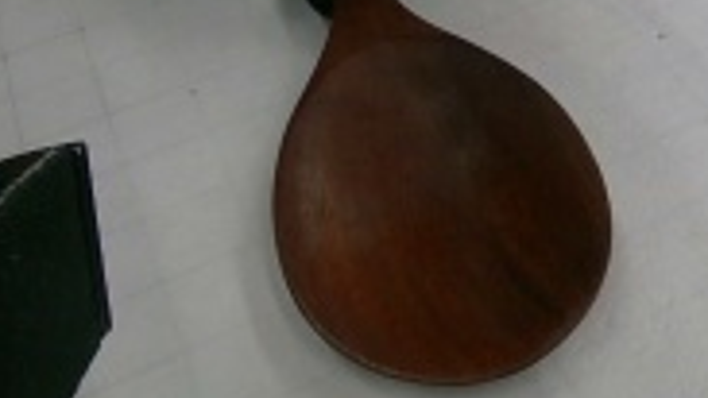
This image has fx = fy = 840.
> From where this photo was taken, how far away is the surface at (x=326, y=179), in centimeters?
19.2 cm
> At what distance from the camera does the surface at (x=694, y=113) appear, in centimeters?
21.1 cm
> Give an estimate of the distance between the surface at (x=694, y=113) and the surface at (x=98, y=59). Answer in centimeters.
16.8 cm
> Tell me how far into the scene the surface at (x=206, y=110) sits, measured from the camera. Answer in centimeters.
23.3 cm
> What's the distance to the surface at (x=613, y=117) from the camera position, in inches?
8.4 in
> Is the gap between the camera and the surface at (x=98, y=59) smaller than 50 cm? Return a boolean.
True
